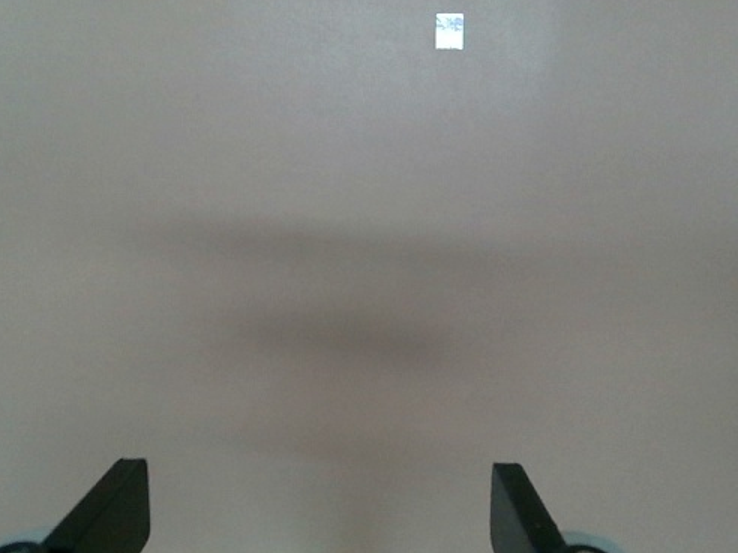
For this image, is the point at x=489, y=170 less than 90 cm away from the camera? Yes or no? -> Yes.
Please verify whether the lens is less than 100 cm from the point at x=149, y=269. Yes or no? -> Yes.
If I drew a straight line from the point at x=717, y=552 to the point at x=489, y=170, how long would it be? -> 49.1 cm.
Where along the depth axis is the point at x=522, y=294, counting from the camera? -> 57.1 cm.
